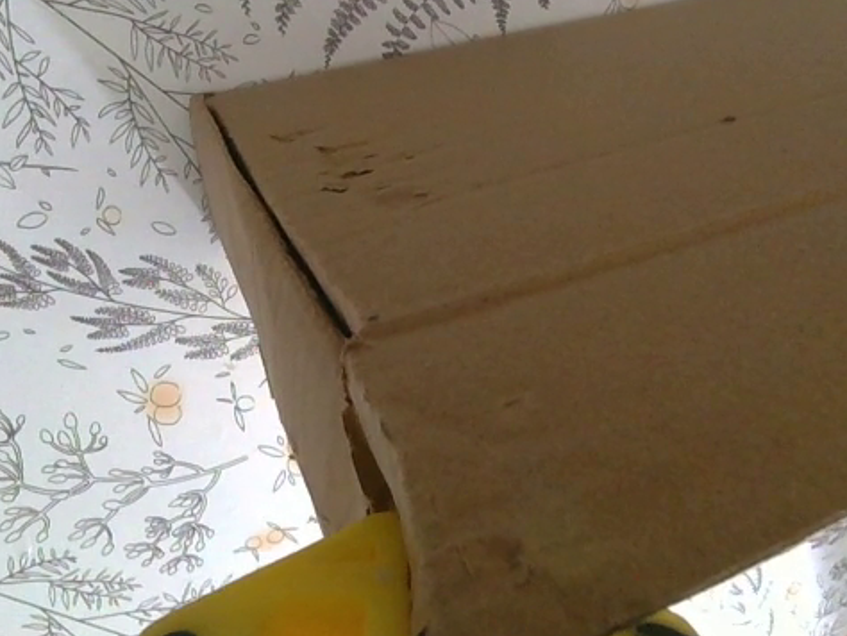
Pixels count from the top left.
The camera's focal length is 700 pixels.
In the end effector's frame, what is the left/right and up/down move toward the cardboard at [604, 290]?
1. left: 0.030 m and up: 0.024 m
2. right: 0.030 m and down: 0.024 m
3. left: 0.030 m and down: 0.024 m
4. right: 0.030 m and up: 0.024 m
4
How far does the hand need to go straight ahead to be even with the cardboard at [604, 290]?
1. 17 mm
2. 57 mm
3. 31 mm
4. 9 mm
3
